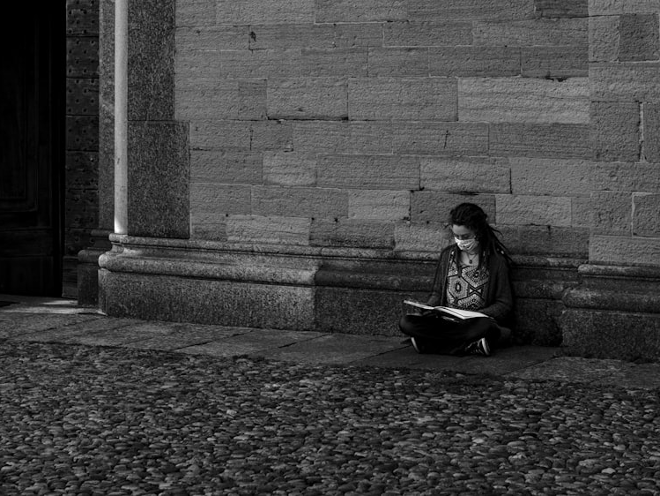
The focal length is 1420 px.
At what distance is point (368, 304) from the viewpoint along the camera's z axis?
339 inches

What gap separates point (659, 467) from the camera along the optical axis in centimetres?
538

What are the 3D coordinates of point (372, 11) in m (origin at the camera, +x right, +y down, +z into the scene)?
(0.25, -1.42, 8.55)

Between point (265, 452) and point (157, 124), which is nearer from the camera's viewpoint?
point (265, 452)

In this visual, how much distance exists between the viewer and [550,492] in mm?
5050

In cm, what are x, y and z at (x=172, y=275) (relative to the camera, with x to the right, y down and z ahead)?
(-103, 18, 929)

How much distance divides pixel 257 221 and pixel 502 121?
1774mm

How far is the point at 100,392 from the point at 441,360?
6.15 feet

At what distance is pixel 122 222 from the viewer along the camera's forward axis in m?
9.67

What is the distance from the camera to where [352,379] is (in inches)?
284

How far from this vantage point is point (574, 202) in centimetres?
805

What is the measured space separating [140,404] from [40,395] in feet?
1.91

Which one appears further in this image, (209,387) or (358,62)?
(358,62)

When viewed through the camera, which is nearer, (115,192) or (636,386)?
(636,386)

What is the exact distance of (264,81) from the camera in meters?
8.92

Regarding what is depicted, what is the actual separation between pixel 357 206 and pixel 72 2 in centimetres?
327

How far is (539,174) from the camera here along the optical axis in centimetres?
813

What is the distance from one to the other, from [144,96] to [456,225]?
2.54 meters

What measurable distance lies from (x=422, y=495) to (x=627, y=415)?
1616 mm

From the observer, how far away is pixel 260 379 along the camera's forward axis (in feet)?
23.7

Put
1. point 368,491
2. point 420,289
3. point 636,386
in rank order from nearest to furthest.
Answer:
point 368,491, point 636,386, point 420,289

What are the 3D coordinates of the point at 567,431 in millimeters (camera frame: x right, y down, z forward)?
(998, 770, 5998)

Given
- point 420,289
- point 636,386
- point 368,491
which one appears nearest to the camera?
point 368,491
